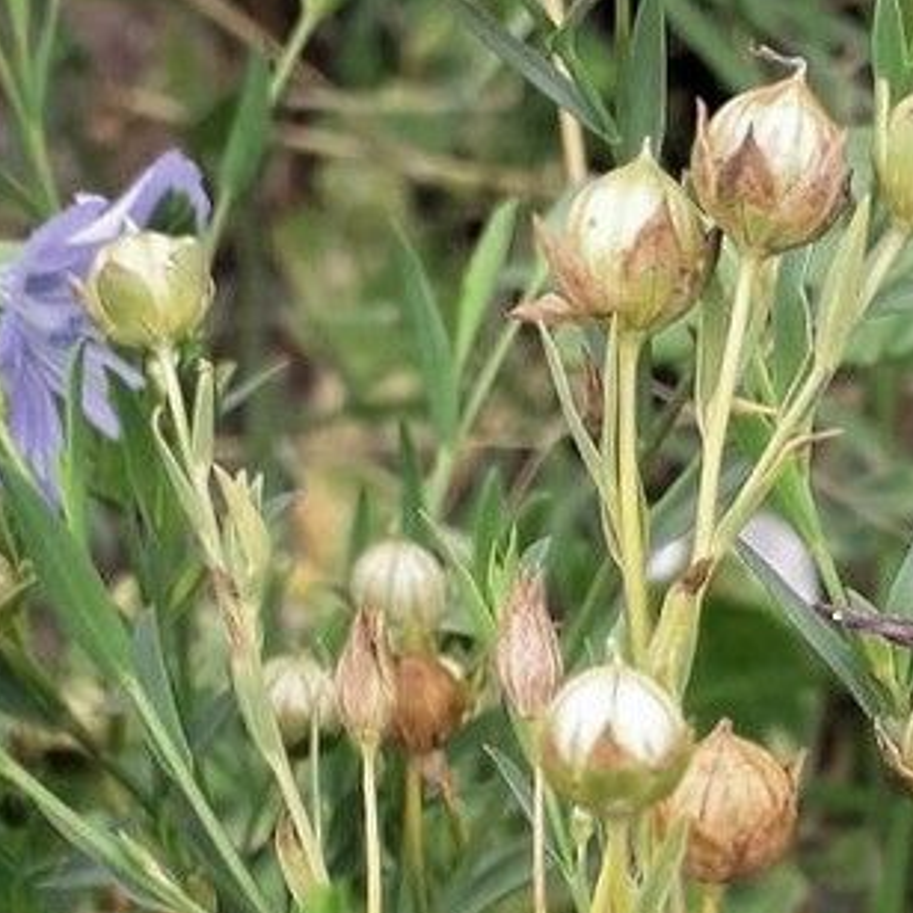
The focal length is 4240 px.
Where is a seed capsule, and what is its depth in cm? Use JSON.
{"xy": [626, 250], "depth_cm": 18.6}
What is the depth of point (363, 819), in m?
0.231
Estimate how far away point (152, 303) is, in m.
0.202
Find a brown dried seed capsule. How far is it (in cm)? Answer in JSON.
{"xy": [733, 807], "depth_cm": 18.8}
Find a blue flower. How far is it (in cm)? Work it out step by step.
Location: (60, 315)
Edge pixels: (19, 449), (167, 152)
Size in pixels = sqrt((167 - 19)^2 + (449 - 152)^2) = 332 px
Actual size: about 1.8 cm
Depth = focal length * actual size / size in pixels = 4240 * 1.8 / 332 = 23.0 cm
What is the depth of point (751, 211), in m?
0.187
